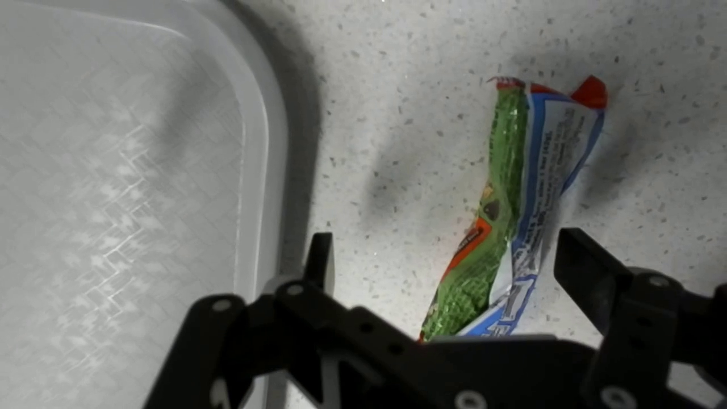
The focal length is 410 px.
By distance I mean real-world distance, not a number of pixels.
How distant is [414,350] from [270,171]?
0.101 m

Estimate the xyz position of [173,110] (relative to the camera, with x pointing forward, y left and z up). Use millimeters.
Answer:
(167, 78, 36)

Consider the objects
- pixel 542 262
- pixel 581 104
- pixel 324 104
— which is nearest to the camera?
pixel 581 104

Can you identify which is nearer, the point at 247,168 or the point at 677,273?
the point at 247,168

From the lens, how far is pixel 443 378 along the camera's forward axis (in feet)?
0.241

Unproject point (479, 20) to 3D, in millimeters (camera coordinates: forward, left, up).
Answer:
(159, -43, 69)

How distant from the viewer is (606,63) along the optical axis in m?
0.165

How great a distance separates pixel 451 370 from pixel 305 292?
47 millimetres

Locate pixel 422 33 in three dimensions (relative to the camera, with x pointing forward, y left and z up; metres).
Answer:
(0.161, -0.021, 0.065)

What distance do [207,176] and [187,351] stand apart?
0.102m

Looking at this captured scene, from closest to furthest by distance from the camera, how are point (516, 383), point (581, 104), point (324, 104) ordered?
point (516, 383) → point (581, 104) → point (324, 104)

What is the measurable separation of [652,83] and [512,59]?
5.9 cm

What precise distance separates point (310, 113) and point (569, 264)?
114mm

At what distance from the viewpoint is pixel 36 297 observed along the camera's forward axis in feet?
0.635

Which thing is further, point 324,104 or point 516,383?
point 324,104

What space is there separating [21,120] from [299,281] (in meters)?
0.142

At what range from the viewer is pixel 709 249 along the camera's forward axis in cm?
19.4

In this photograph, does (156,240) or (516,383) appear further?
(156,240)

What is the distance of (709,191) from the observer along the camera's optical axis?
0.184 m

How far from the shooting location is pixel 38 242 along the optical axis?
184 mm

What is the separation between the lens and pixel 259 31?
0.160 m

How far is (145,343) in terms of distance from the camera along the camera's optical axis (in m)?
0.204

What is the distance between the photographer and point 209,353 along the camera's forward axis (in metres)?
0.088
